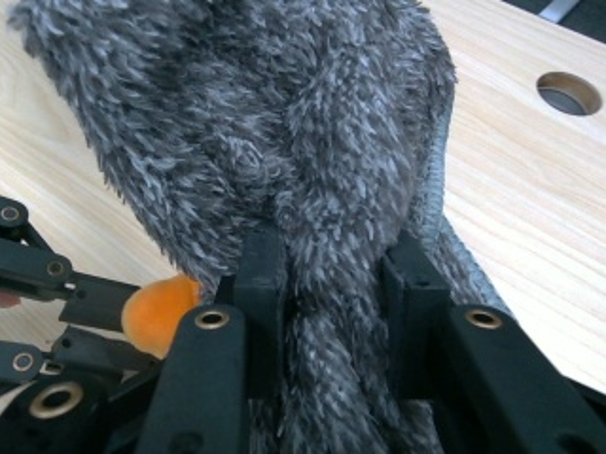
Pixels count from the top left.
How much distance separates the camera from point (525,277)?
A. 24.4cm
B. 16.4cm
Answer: A
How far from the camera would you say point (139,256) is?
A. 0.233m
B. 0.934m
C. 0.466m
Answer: A
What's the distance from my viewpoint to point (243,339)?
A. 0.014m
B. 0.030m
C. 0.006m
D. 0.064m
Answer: D
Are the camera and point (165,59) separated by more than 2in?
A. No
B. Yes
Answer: B
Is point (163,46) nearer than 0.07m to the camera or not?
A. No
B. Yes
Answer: A
